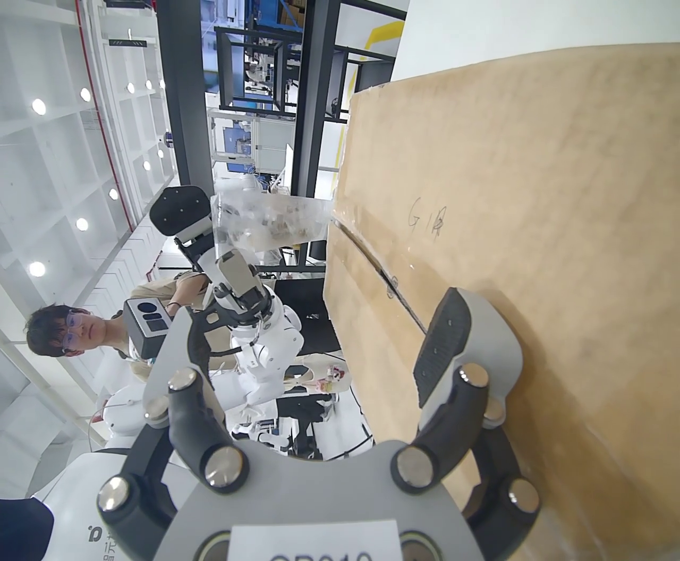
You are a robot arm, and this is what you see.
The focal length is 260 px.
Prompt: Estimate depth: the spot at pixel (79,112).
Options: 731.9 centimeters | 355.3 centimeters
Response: 355.3 centimeters

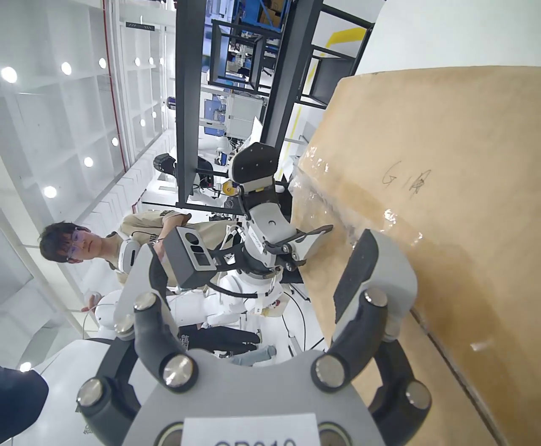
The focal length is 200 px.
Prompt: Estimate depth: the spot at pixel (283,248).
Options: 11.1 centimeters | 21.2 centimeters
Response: 21.2 centimeters

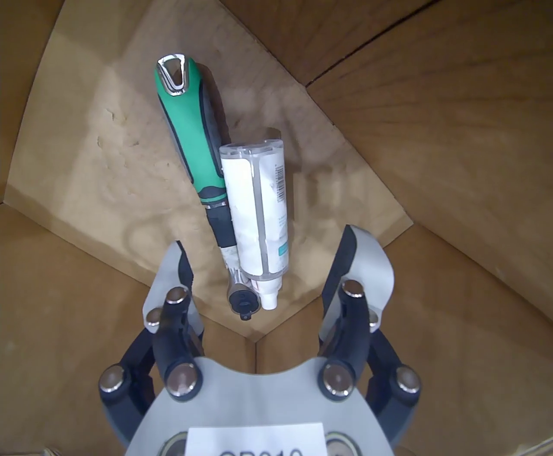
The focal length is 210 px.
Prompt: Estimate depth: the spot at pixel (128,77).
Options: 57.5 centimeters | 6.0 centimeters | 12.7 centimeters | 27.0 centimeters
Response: 12.7 centimeters

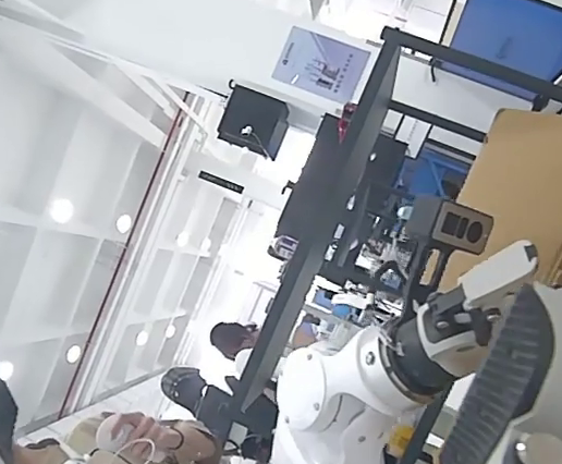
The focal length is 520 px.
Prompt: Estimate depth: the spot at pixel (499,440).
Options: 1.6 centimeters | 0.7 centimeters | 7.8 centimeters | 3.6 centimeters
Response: 7.8 centimeters

